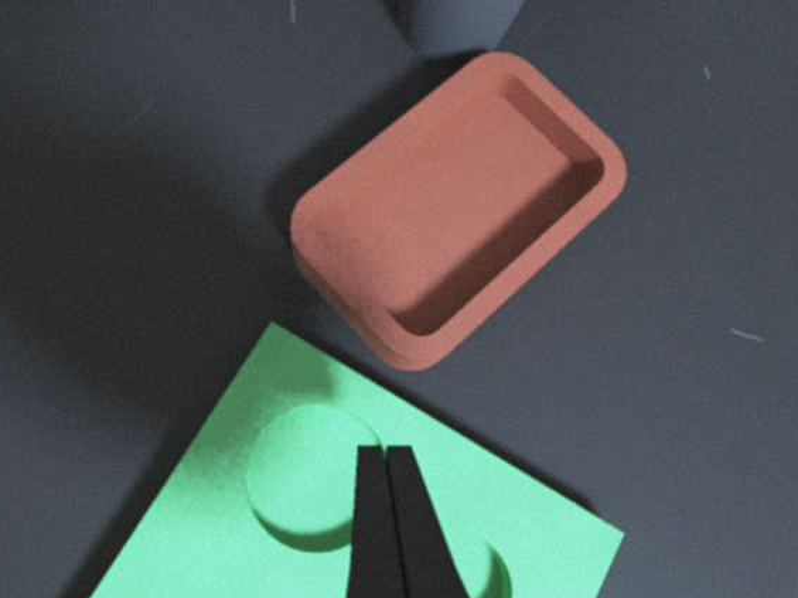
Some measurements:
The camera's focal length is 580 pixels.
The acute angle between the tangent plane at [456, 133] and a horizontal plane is 0°.
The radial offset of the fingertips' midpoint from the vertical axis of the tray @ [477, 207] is 91 mm.
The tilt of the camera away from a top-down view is 19°.
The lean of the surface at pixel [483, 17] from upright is 4°.
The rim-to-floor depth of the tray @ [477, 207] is 12 mm.
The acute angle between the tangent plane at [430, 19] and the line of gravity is 5°.
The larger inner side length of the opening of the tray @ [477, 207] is 90 mm.
